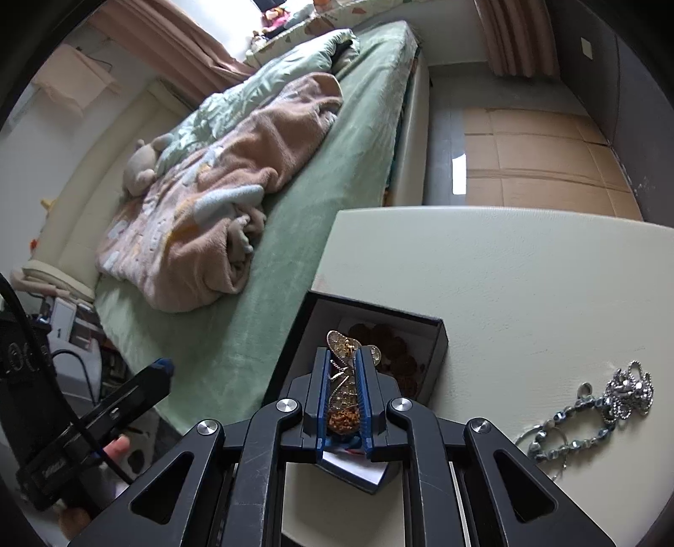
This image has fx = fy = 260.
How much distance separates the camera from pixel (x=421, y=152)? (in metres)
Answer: 0.673
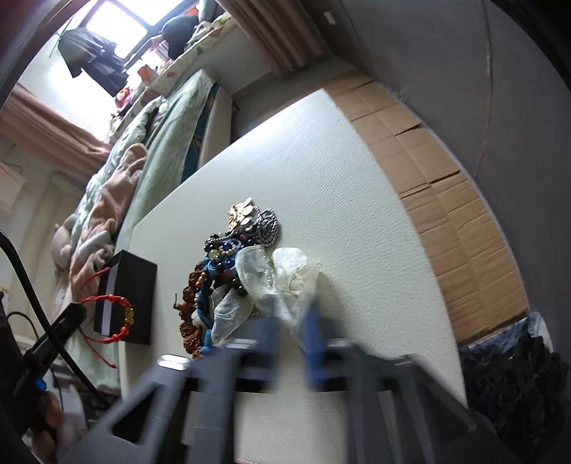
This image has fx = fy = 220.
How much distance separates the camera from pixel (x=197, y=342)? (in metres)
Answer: 0.162
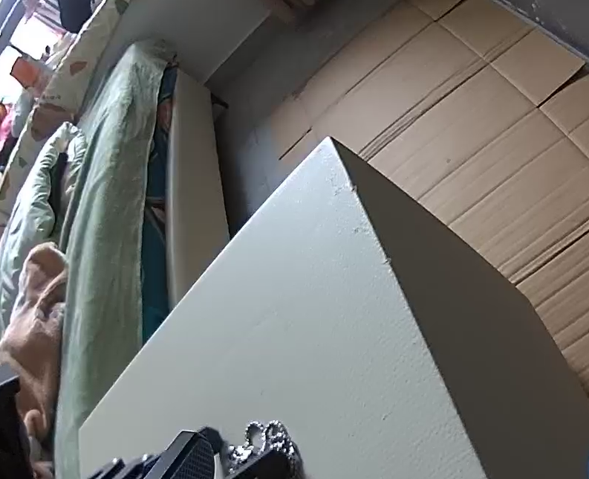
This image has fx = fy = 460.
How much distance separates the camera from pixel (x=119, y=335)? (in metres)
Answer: 0.620
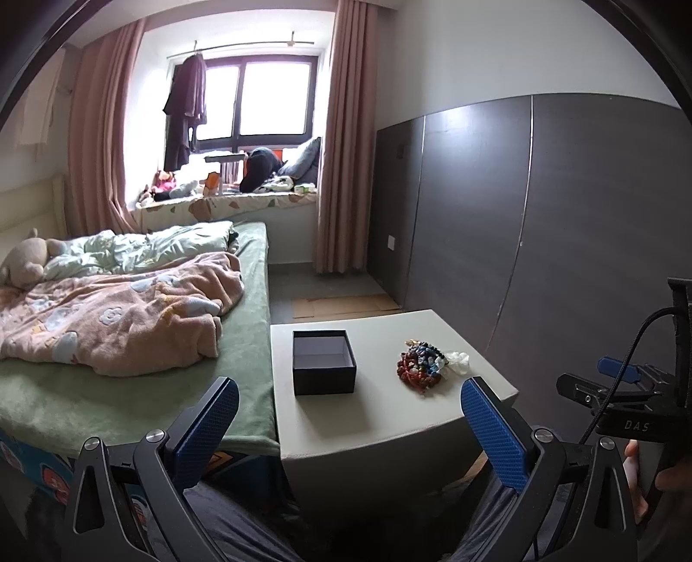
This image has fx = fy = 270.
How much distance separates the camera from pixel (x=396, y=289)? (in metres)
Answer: 1.699
